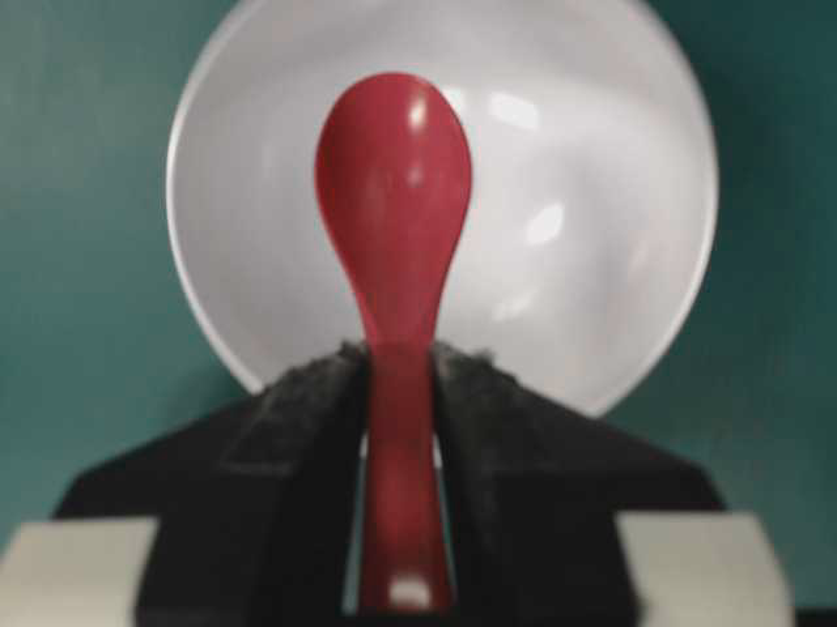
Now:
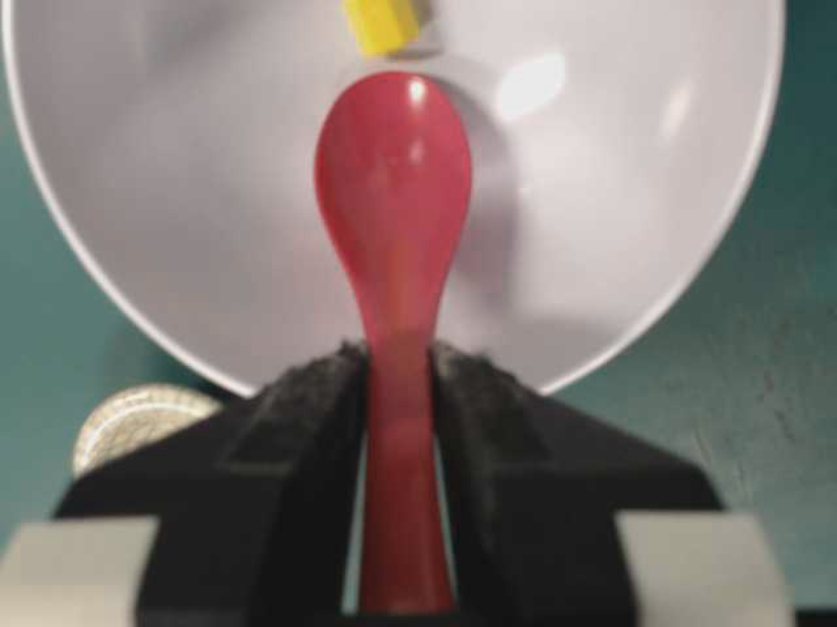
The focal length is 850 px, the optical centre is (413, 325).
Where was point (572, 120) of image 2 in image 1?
[566, 243]
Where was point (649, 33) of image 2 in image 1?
[629, 184]
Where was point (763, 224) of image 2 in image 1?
[702, 341]
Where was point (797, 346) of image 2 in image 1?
[724, 442]
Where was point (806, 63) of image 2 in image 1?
[739, 223]
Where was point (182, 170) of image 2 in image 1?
[265, 244]
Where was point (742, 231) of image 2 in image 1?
[686, 345]
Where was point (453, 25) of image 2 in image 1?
[483, 164]
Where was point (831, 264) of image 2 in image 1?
[752, 378]
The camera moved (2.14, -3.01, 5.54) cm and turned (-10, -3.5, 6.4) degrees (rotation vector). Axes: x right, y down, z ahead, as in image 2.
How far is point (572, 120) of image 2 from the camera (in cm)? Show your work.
In image 1: (566, 243)
Lens distortion: small
Corrected for the turn = (566, 243) rotated by (10, 3.5, -6.4) degrees = (607, 67)
Parallax in y = 67 − 120 = -53 px
Pixels from centre = 67 − 325 = -258 px
Depth = (focal length × move down − pixels from centre × move ahead) / parallax = (850 × (-3.01) − (-258) × 5.54) / (-53) = (-2558.5 − (-1429.32)) / (-53) = -1129.18 / (-53) = 21.3 cm
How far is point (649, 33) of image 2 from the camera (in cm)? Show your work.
In image 1: (629, 184)
Lens distortion: small
Corrected for the turn = (629, 184) rotated by (10, 3.5, -6.4) degrees = (670, -7)
Parallax in y = -7 − 33 = -40 px
Pixels from centre = -7 − 325 = -332 px
Depth = (focal length × move down − pixels from centre × move ahead) / parallax = (850 × (-3.01) − (-332) × 5.54) / (-40) = (-2558.5 − (-1839.28)) / (-40) = -719.22 / (-40) = 18.0 cm
